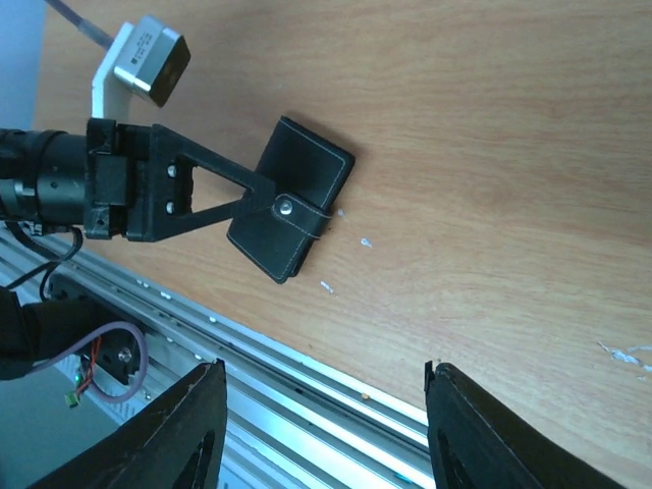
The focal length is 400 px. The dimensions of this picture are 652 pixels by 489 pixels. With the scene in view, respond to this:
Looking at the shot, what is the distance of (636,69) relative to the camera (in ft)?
0.65

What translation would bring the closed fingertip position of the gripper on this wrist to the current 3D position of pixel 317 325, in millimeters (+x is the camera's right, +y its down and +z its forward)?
(-5, 29, 205)

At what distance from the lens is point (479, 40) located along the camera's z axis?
0.24 m

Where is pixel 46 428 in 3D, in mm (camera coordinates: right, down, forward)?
(-372, 251, 533)

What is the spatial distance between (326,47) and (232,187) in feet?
0.45

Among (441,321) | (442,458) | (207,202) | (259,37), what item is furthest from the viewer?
(207,202)

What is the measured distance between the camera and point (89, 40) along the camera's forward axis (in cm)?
48.4

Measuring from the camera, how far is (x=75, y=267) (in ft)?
1.66

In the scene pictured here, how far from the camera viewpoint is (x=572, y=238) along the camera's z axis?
0.21m

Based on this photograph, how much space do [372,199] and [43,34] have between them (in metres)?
0.57

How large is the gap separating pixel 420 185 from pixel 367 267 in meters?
0.07

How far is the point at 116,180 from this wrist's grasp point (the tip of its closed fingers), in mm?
171

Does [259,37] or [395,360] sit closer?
[395,360]

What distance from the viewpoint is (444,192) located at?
0.25 metres

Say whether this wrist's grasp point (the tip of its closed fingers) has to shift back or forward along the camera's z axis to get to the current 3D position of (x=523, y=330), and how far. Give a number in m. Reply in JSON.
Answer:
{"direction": "forward", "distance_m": 0.129}

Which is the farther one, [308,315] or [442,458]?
[308,315]

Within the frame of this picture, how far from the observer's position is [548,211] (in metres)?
0.22

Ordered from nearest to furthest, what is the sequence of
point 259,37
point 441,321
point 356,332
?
point 441,321, point 356,332, point 259,37

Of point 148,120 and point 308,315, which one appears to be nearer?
point 308,315

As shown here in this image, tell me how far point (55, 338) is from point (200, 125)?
265 millimetres

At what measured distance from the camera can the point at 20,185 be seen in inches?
8.72

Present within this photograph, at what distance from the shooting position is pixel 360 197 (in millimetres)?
281

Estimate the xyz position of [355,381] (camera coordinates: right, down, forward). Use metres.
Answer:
(0.023, 0.100, 0.286)

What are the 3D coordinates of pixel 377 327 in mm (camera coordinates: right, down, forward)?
(37, 59, 274)

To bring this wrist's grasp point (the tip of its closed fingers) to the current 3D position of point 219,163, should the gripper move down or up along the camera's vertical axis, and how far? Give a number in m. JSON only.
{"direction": "up", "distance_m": 0.080}

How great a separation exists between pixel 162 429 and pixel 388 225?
220mm

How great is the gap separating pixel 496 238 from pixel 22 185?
10.66 inches
